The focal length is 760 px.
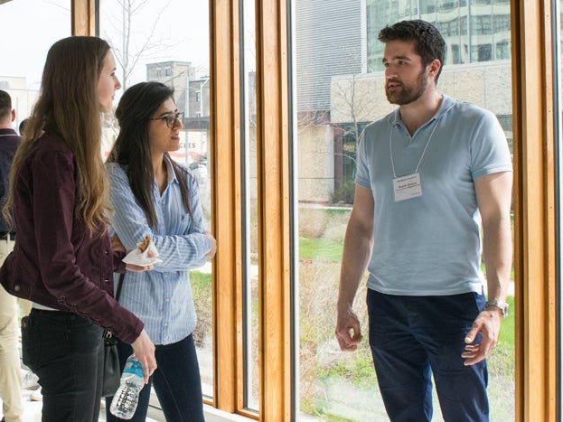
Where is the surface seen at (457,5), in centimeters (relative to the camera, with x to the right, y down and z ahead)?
(66, -77, 289)

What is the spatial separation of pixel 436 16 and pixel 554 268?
3.43 feet

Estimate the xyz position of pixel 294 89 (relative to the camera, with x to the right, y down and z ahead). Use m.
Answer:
(0.06, -0.57, 3.54)

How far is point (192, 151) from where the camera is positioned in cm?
403

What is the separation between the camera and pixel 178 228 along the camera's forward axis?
2303 mm

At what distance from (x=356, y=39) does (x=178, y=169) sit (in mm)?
1267

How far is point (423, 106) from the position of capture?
2221 mm

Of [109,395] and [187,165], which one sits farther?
[187,165]

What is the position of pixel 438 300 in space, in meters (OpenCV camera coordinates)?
(0.44, 0.25, 2.12)

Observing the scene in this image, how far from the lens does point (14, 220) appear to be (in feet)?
5.94

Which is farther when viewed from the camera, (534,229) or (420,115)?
(534,229)

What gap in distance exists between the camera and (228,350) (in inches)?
151

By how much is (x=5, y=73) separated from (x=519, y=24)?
4301 millimetres

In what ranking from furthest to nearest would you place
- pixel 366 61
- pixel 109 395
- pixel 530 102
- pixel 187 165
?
pixel 187 165, pixel 366 61, pixel 530 102, pixel 109 395

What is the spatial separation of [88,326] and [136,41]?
117 inches

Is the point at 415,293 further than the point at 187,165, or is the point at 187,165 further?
the point at 187,165

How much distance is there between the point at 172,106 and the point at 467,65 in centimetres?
122

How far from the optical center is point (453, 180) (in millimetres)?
2119

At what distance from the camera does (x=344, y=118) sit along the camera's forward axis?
3309 millimetres

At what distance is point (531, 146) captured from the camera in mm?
2674

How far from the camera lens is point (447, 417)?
6.99 ft

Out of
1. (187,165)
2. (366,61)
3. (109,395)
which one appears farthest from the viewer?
(187,165)

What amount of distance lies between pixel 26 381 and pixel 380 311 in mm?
1692
